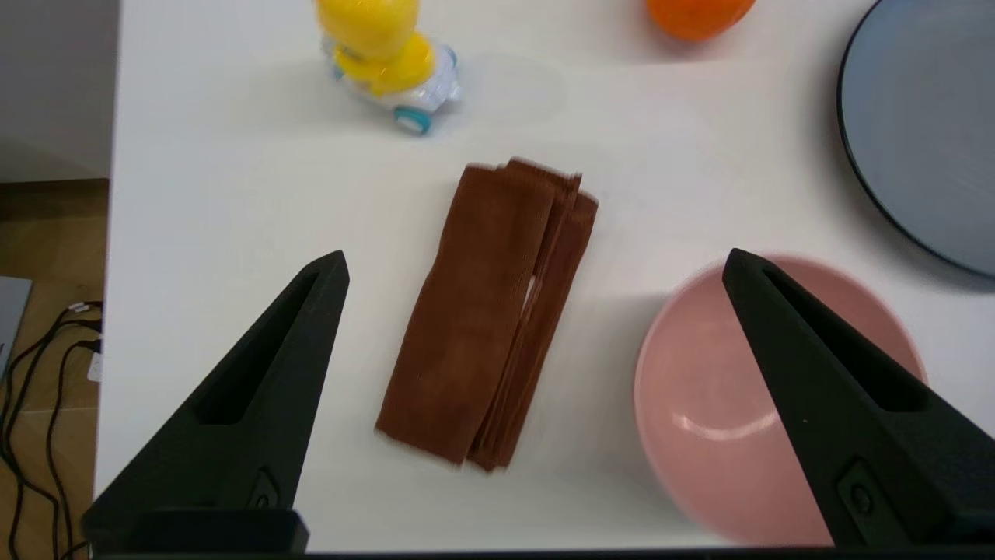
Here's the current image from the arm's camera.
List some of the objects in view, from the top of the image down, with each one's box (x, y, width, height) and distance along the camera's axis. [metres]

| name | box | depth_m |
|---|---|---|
| yellow toy figure | [316, 0, 143, 135] | 0.269 |
| gray plate | [838, 0, 157, 276] | 0.338 |
| brown folded cloth | [376, 160, 220, 310] | 0.291 |
| pink bowl | [634, 257, 292, 289] | 0.306 |

